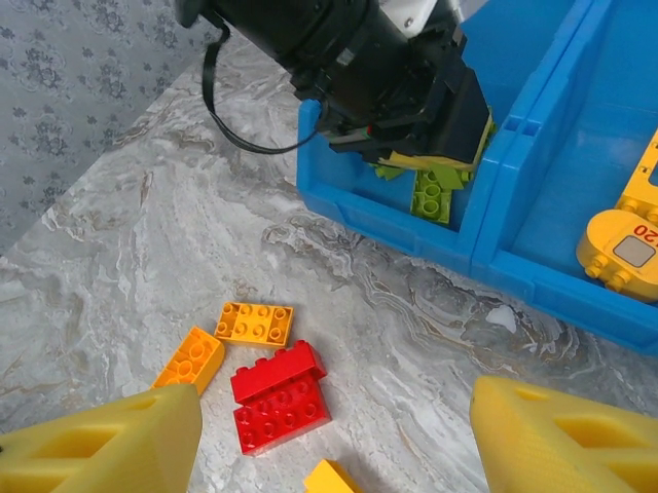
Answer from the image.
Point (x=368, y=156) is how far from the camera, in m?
Approximately 0.281 m
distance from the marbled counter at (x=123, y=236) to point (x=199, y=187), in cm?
Approximately 9.9 cm
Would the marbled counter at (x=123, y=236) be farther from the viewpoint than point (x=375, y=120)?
Yes
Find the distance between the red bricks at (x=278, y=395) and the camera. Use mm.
Approximately 285 mm
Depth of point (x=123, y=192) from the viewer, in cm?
Approximately 47.9 cm
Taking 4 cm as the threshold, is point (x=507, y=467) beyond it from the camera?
Yes
